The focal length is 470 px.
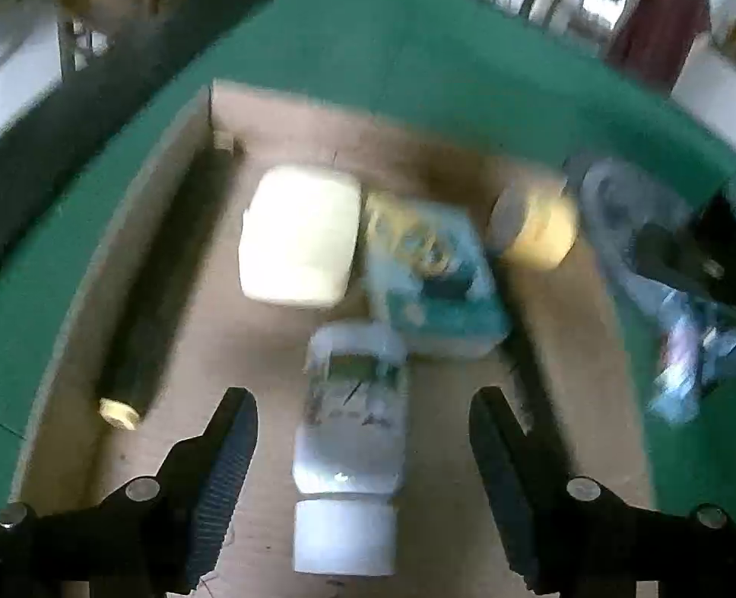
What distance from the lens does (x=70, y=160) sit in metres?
0.194

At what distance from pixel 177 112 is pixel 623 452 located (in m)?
0.282

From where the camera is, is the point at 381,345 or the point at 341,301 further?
the point at 341,301

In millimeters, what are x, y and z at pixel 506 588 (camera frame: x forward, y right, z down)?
(145, 52, 108)

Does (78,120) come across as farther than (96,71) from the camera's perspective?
No

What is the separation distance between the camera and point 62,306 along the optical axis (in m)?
0.157

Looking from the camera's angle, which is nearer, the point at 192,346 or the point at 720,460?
the point at 192,346

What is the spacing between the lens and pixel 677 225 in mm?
344

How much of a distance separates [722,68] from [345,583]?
86.29 inches

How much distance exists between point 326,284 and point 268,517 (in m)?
0.089

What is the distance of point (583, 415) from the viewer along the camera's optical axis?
0.191 m

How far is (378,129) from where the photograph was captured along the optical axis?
221 millimetres

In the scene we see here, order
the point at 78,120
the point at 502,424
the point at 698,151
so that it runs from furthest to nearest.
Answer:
the point at 698,151, the point at 78,120, the point at 502,424

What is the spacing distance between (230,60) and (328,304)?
206 millimetres

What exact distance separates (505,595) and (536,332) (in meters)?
0.121

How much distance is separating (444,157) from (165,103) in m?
0.164

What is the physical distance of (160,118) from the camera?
0.757 ft

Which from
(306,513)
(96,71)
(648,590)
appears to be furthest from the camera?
(96,71)

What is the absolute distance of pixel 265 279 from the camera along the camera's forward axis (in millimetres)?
178

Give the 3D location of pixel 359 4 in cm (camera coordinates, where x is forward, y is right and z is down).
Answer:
(40.2, -0.8, -29.4)

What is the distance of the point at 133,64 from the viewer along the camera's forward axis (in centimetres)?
24.9

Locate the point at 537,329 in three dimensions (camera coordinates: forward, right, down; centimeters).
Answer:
(21.8, 8.2, 1.5)

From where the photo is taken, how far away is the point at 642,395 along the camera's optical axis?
0.223 m
